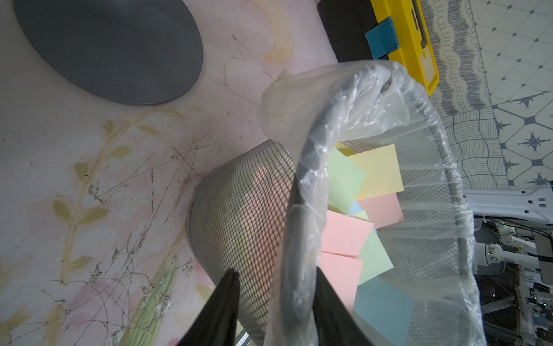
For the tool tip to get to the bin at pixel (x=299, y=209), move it 1.0 centimeters to the right, 4.0 centimeters up and 0.1 centimeters back.
